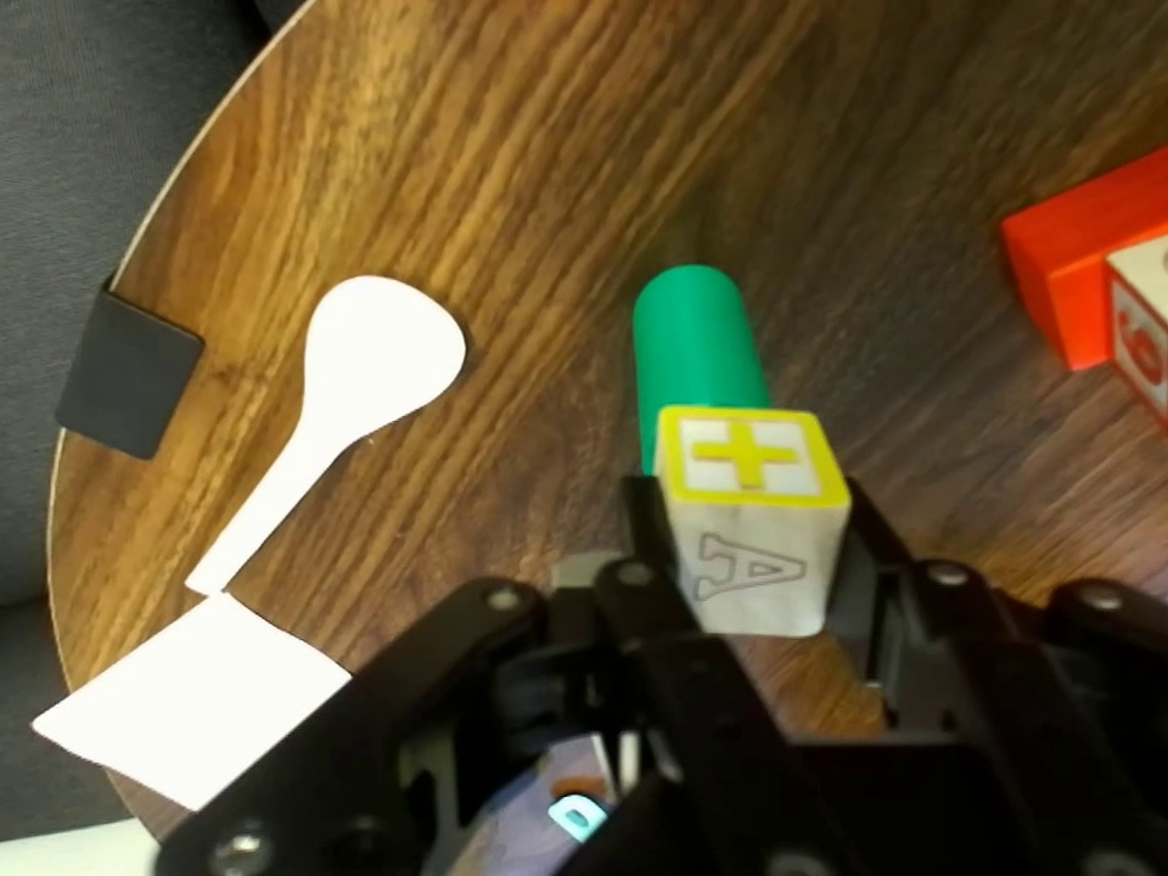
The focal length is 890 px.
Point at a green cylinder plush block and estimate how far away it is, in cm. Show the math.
Pixel: (696, 341)
Edges: (634, 371), (759, 363)
Span in pixels = sqrt((759 - 634)^2 + (371 - 363)^2) = 125 px
Actual span: about 2.9 cm
Distance from the camera = focal length * actual span / span in pixels = 890 * 2.9 / 125 = 20.6 cm
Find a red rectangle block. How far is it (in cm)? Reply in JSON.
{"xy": [1163, 201], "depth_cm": 18.6}
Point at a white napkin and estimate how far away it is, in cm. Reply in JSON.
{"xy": [195, 698], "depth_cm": 33.3}
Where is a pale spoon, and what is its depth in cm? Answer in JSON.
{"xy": [374, 354], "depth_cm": 22.7}
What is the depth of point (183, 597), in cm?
29.9
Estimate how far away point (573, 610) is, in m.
0.13
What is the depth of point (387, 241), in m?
0.22
